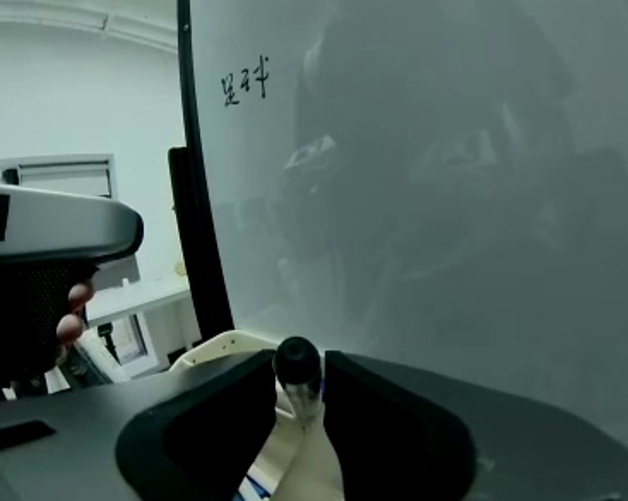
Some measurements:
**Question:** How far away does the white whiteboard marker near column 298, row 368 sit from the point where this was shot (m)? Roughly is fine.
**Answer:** About 0.09 m.

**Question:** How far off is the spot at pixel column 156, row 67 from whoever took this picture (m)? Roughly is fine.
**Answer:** About 1.77 m.

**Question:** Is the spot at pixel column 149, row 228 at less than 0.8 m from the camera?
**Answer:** No.

